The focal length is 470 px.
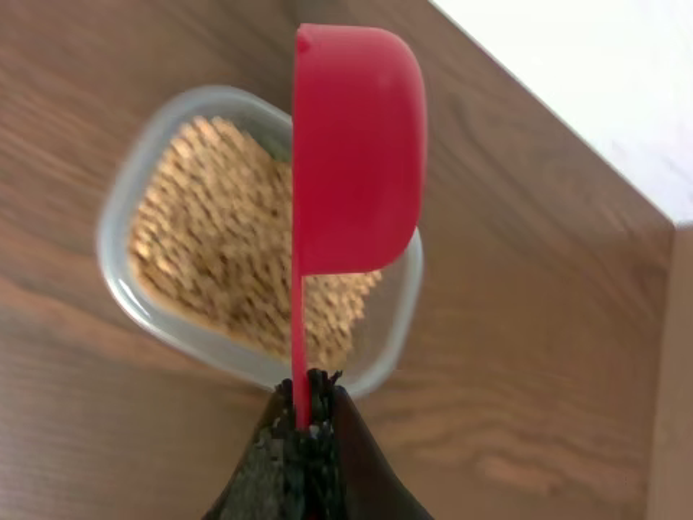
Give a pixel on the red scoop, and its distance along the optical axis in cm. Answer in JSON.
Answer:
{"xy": [358, 146], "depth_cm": 10.4}

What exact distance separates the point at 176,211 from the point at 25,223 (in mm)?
84

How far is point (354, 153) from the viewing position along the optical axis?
0.104 m

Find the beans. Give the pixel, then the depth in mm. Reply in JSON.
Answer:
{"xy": [199, 217], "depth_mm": 212}

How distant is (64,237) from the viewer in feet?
0.742

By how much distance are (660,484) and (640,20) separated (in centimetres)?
47.5

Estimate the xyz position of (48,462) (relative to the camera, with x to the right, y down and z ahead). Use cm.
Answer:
(-14.7, 10.0, 21.5)

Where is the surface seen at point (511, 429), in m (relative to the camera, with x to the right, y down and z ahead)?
(0.143, 0.148, 0.426)

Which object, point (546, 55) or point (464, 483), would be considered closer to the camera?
point (464, 483)

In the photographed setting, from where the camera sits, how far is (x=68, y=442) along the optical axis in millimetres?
221

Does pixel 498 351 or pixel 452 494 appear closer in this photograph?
pixel 452 494

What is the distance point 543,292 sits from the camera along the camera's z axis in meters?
0.471

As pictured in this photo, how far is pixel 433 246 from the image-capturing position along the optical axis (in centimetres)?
38.7

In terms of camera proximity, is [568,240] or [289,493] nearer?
[289,493]

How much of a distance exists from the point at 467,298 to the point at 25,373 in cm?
32.2

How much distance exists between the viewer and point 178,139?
0.201 metres

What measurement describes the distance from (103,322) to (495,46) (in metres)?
0.405

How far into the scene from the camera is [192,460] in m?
0.258

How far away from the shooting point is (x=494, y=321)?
42.4 centimetres

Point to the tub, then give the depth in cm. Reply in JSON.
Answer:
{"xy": [117, 226], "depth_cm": 17.7}
